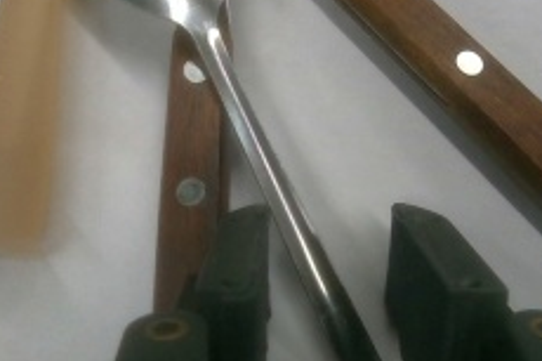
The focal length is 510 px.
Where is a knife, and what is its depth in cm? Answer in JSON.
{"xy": [503, 119], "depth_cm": 10.6}
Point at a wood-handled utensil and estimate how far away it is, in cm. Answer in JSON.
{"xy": [189, 152], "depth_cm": 10.7}
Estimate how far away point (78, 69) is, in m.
0.12
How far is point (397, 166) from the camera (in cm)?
11.6
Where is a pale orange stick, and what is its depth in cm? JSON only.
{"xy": [5, 126], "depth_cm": 10.3}
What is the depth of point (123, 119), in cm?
11.9
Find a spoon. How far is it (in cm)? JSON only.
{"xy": [258, 140], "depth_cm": 11.0}
